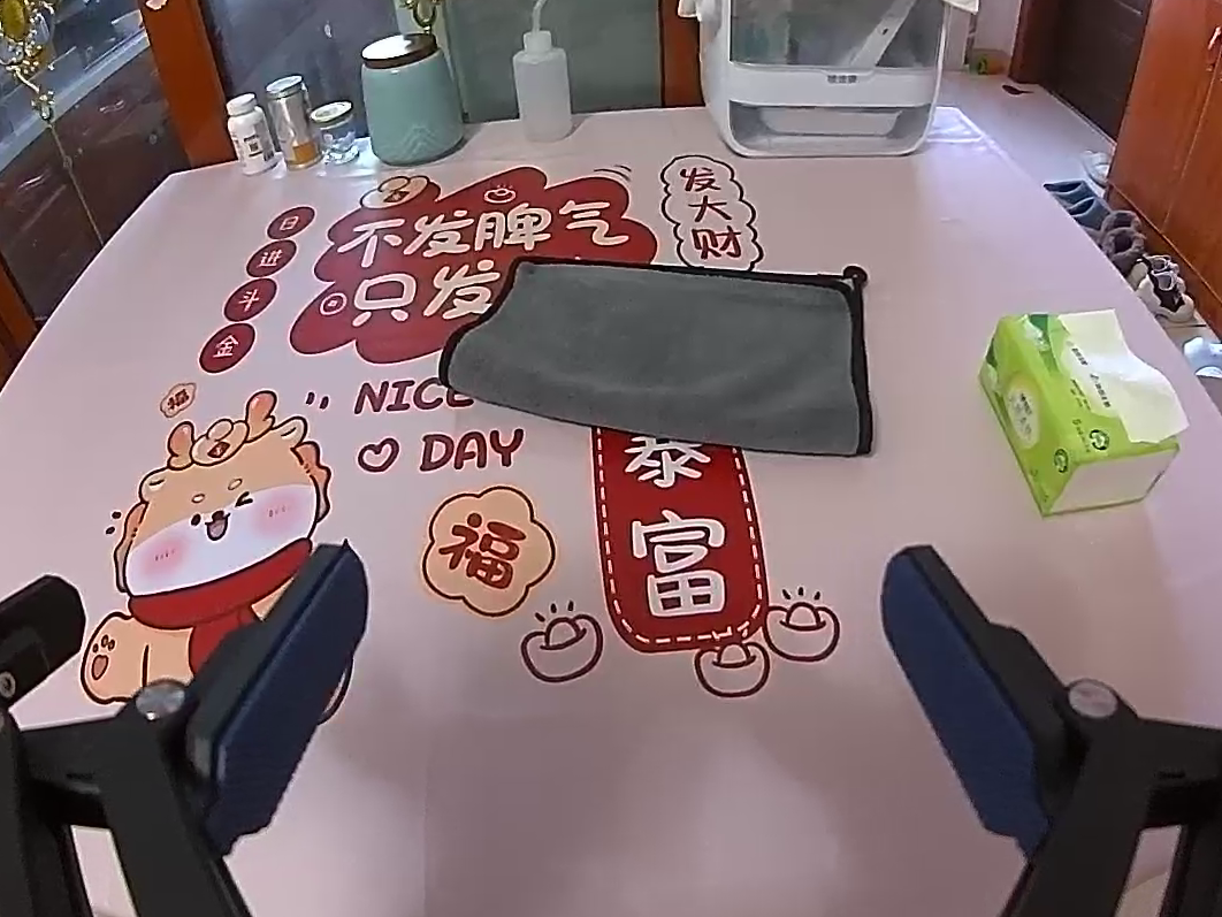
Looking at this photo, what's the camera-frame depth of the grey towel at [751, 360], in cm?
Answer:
Around 50.3 centimetres.
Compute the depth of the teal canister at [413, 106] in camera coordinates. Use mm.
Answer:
Around 730 millimetres.
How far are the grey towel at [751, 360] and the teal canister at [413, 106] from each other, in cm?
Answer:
Around 48.8 centimetres.
